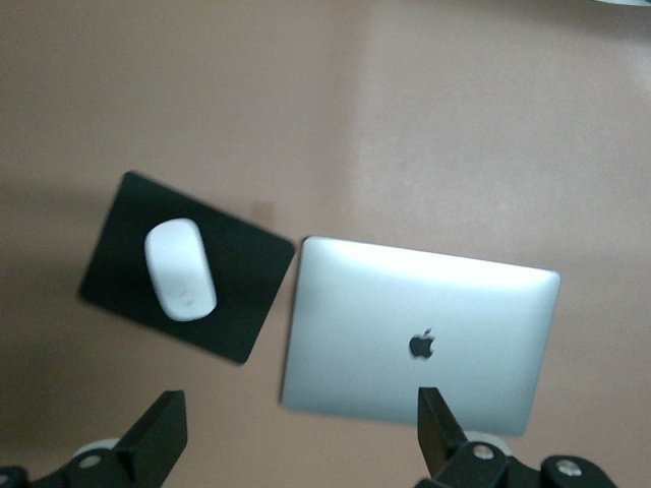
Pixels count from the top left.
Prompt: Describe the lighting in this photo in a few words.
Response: Dim and uneven, with soft shadows

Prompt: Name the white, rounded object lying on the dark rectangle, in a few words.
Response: A computer mouse

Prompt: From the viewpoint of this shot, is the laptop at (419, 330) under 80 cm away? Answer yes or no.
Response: yes

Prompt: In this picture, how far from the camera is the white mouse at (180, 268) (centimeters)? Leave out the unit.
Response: 42.6

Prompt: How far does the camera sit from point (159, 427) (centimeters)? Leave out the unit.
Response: 12.7

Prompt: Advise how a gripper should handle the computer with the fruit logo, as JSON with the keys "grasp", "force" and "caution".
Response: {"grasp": "pinch the thin body at an edge, keeping the lid shut", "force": "gentle but firm", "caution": "avoid scratching, bending or dropping it"}

